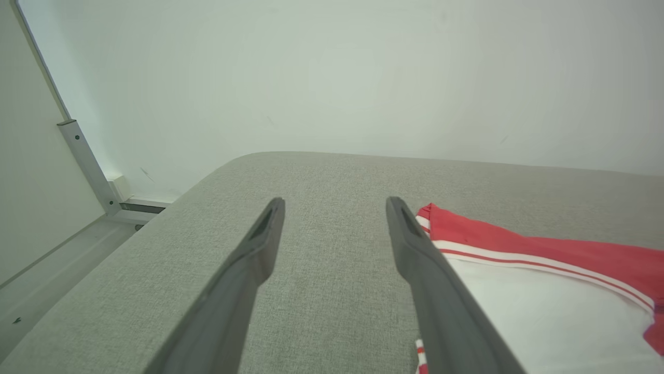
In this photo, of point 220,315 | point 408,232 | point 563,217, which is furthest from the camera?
point 563,217

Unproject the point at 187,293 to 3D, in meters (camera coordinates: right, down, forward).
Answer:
(-0.139, 0.092, 0.237)

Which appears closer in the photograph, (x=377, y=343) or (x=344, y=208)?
(x=377, y=343)

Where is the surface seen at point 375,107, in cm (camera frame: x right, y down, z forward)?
(10.6, -22.2, 62.0)

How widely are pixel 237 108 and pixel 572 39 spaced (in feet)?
2.55

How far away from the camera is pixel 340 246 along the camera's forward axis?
270mm

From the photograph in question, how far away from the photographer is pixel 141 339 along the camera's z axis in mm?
204

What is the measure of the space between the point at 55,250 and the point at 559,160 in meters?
1.40

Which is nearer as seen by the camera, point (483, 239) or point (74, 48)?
point (483, 239)

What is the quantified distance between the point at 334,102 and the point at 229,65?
11.03 inches

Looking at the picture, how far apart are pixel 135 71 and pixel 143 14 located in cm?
15.1

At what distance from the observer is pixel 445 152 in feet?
2.11

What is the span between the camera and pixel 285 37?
22.67 inches

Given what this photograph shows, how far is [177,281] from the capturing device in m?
0.25

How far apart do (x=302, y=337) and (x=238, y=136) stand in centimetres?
64.3

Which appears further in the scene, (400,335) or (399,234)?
(400,335)

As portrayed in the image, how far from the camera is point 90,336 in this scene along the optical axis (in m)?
0.21

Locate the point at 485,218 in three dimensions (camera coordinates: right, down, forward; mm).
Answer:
(182, 24, 298)

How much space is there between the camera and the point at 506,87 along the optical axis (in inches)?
21.67

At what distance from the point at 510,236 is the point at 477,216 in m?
0.05

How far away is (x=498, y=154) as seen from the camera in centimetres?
62.4

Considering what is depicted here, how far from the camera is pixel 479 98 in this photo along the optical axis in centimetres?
57.2

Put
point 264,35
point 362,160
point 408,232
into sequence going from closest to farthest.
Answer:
point 408,232 → point 362,160 → point 264,35
